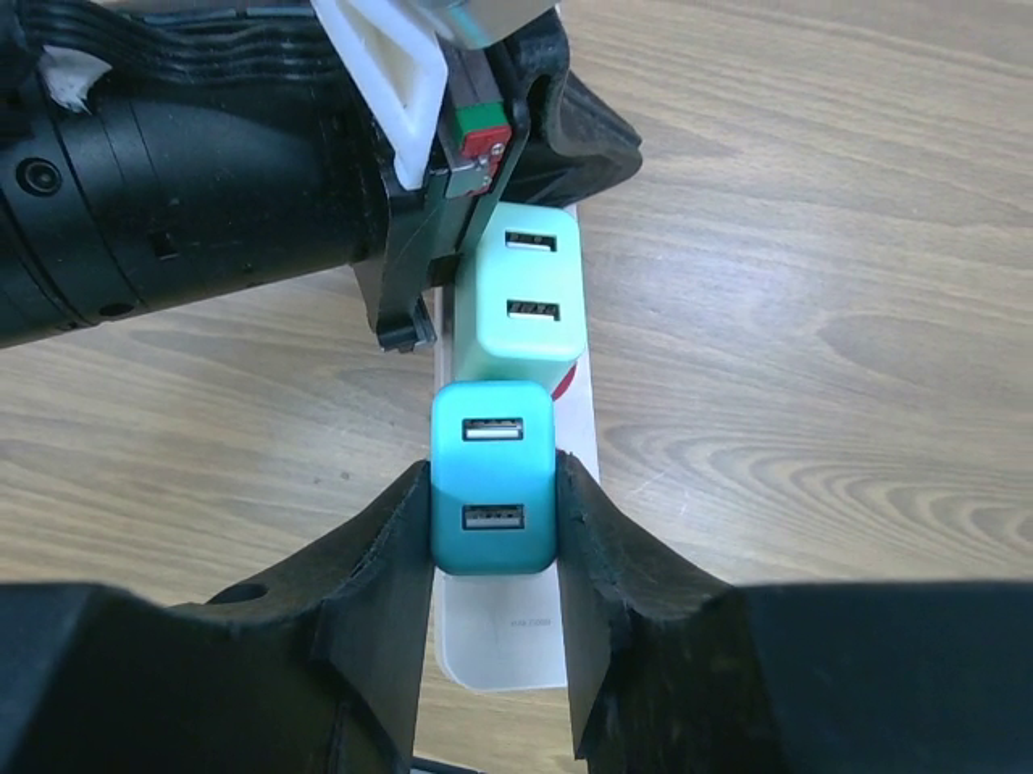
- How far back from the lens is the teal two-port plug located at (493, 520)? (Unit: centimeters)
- About 12.1 cm from the camera.
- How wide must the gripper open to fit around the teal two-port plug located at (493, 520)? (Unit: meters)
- It's about 0.024 m across.
